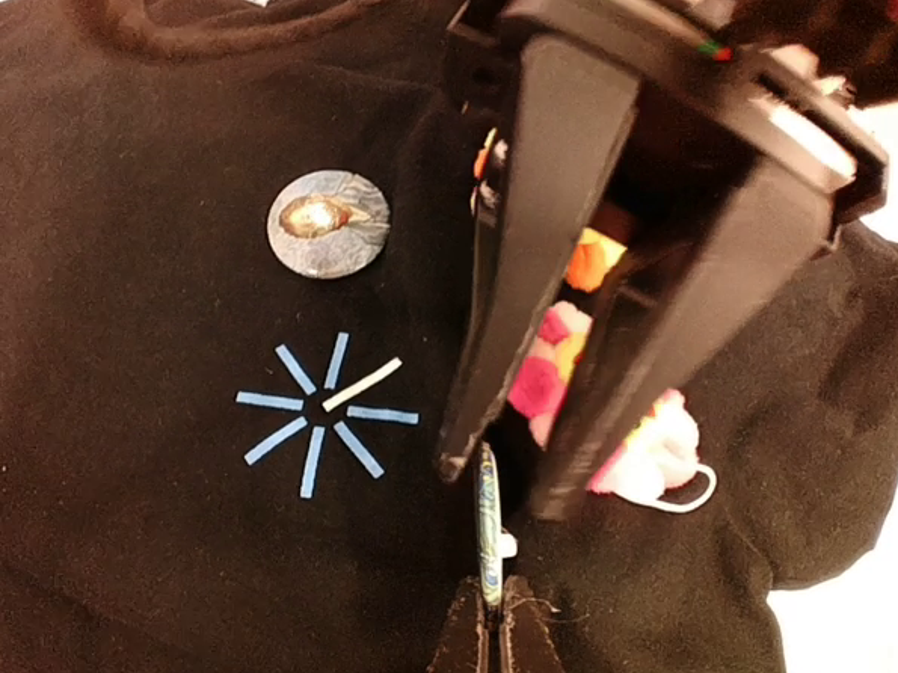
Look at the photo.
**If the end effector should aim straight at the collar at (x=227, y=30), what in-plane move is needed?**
0.119m left, 0.125m up

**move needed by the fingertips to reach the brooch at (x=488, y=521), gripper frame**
0.000m left, 0.014m up, 0.008m forward

